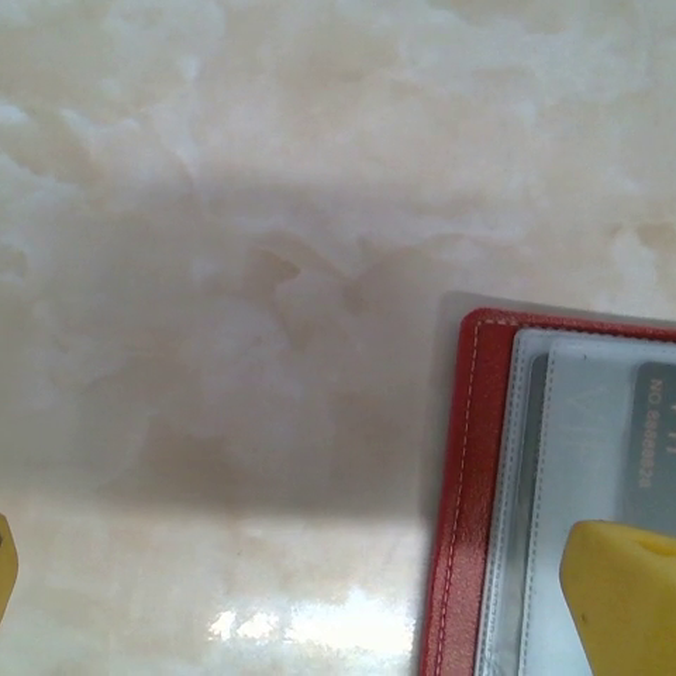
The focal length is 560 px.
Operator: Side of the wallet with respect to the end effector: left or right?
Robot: right
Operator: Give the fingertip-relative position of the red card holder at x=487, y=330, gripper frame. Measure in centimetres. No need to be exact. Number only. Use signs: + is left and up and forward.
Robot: -5, +1, +6
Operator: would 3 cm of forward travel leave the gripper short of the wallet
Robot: Yes
